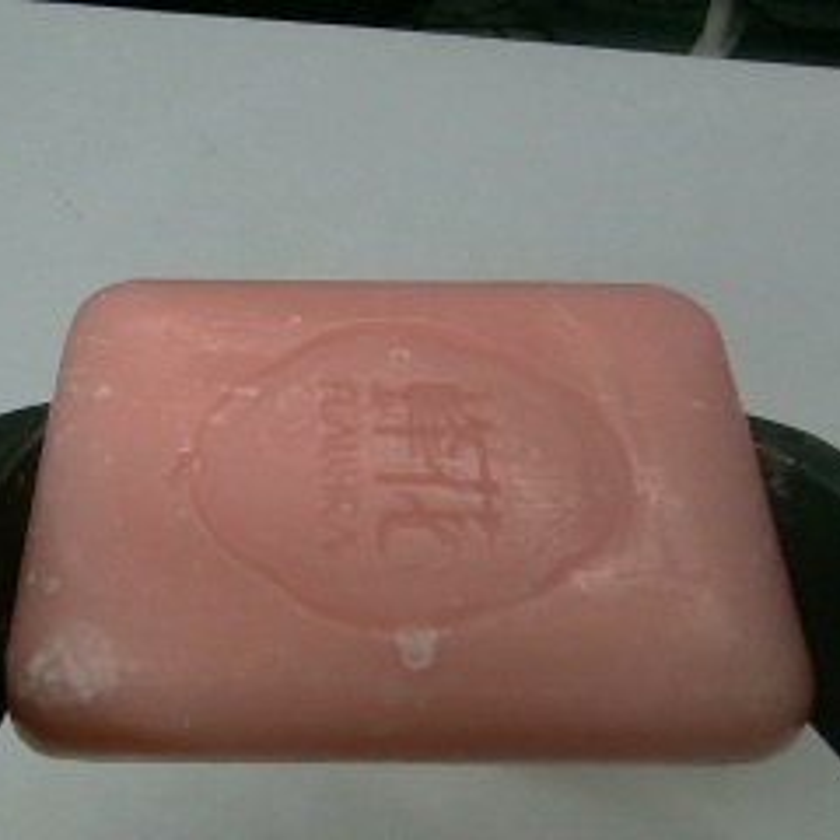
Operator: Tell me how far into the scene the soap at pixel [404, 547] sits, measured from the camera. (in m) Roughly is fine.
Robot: 0.07 metres.
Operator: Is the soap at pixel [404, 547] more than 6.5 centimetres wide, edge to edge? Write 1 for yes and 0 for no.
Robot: 0
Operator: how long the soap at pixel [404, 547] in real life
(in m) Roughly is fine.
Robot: About 0.07 metres.
